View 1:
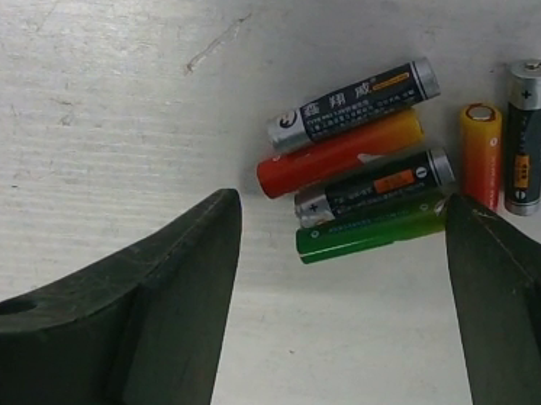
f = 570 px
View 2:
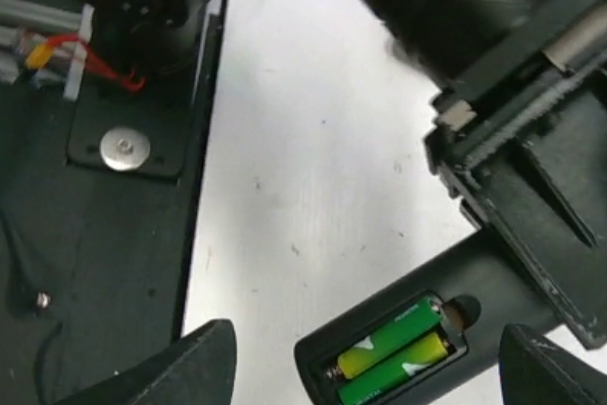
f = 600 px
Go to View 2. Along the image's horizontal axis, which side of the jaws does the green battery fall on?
right
